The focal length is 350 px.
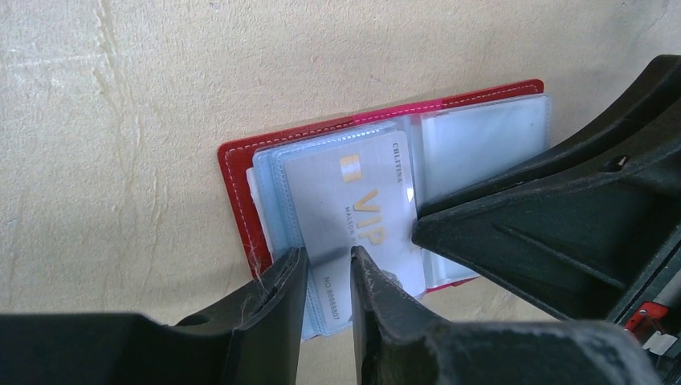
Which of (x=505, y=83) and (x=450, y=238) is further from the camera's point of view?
(x=505, y=83)

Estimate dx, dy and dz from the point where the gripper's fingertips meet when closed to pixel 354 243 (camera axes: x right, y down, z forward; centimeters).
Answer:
(1.2, -0.3, 0.8)

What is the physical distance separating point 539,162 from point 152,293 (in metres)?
0.18

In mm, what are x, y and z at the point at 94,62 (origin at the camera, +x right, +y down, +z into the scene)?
(-86, -45, 116)

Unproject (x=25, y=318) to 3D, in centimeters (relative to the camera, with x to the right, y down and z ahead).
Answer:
(-3.0, 1.1, 3.2)

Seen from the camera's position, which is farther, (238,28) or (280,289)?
(238,28)

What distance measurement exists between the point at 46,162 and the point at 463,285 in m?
0.21

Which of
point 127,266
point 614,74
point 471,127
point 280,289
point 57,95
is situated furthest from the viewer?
point 614,74

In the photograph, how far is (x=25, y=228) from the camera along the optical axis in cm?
12.3

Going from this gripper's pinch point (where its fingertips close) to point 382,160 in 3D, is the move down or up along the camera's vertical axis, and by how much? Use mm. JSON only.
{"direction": "up", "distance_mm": 41}

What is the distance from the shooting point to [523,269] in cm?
14.5

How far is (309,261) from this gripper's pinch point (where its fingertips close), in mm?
10

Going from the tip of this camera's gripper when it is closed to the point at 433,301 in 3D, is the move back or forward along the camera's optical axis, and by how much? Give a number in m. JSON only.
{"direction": "forward", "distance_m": 0.053}

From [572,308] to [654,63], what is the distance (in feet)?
0.34

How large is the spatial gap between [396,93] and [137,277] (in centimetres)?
13.6

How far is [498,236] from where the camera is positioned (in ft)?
0.47

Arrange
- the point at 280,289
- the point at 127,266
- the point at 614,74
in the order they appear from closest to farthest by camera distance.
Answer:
the point at 280,289
the point at 127,266
the point at 614,74

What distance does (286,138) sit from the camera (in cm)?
14.4

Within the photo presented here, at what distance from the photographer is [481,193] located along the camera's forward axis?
159 mm

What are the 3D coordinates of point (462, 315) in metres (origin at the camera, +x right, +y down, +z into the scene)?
(0.072, 0.074, 0.213)

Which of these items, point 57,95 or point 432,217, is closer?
point 57,95

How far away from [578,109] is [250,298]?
20.6cm

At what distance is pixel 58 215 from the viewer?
12.6cm

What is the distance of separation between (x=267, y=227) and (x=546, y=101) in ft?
0.47

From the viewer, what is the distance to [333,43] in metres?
0.14

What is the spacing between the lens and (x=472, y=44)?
0.16 metres

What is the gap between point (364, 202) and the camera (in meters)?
0.15
